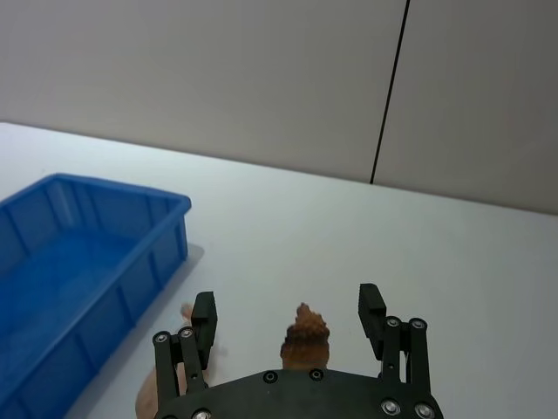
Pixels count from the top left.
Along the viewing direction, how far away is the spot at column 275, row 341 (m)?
0.305 metres
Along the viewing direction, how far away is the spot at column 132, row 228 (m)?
0.396 metres
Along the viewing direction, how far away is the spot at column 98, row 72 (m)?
0.588 metres
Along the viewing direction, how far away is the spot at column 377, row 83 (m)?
0.472 metres
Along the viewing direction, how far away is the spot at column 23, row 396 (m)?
0.200 metres
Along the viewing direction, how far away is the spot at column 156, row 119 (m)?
0.604 metres
